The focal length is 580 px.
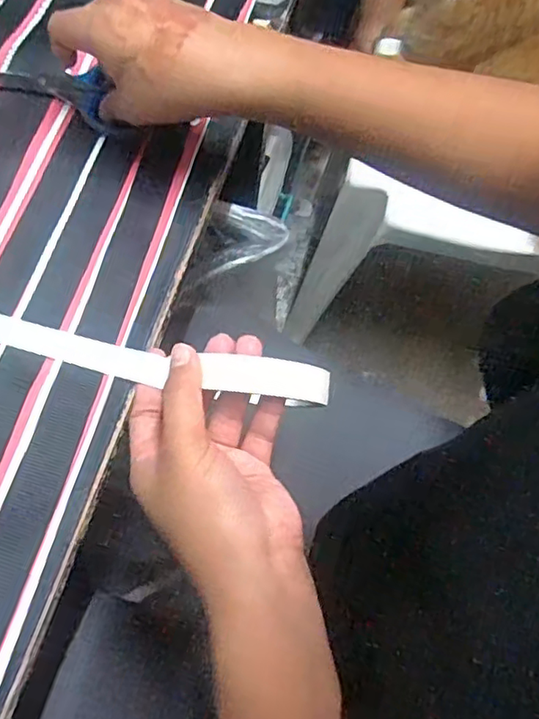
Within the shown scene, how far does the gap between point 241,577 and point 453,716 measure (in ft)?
0.546

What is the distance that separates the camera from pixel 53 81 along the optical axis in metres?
0.396

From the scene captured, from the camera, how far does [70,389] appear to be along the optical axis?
32.1 cm

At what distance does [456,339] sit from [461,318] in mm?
35

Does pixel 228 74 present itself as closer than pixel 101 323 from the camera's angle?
Yes

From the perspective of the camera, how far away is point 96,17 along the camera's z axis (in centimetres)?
31.8

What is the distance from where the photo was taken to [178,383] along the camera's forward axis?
283 millimetres

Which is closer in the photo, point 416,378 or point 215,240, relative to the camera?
point 215,240

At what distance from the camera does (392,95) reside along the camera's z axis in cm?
34.3

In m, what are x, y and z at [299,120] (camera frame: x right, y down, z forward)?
(0.013, -0.138, 0.339)

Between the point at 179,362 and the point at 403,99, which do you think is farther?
the point at 403,99

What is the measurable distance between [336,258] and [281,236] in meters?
0.316

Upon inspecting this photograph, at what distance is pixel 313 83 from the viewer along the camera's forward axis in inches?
12.93

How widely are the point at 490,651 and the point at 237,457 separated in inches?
7.10

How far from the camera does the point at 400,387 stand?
0.896 m

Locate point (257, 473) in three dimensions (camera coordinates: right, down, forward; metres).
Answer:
(-0.010, 0.059, 0.303)

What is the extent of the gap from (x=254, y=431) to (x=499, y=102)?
9.31 inches

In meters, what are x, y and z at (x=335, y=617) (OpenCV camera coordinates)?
(0.034, 0.152, 0.355)

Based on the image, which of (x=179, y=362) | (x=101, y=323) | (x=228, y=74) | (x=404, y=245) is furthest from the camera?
(x=404, y=245)

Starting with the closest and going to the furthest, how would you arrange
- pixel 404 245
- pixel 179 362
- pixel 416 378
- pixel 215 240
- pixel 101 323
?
1. pixel 179 362
2. pixel 101 323
3. pixel 215 240
4. pixel 404 245
5. pixel 416 378

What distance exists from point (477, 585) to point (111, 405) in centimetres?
23.7

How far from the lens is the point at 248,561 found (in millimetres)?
247

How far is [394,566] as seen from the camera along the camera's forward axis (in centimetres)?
36.8
